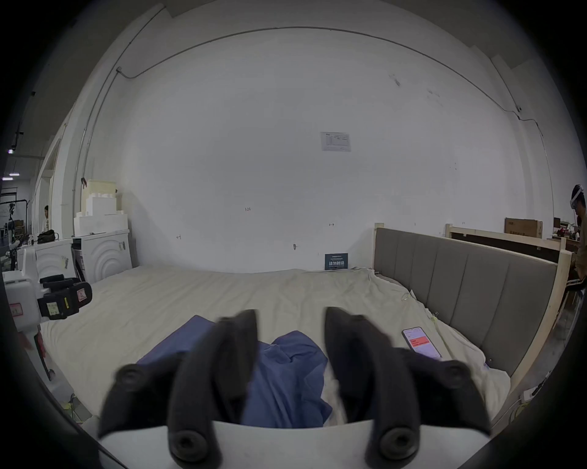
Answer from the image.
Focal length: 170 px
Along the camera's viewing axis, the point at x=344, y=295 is 79.2 cm out.
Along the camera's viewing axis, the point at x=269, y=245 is 126.8 cm out.
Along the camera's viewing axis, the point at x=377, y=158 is 118.4 cm out.
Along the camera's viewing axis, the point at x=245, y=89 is 111.3 cm out.
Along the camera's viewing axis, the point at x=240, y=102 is 113.1 cm out.
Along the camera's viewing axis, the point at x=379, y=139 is 116.4 cm out.
